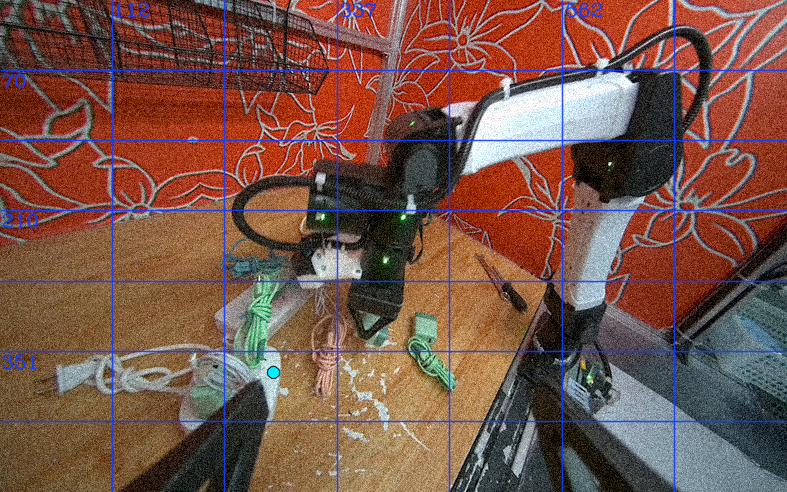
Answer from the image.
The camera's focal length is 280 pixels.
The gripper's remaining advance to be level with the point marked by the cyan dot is 18.9 cm.
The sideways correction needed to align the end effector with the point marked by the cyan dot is 16.3 cm to the left.
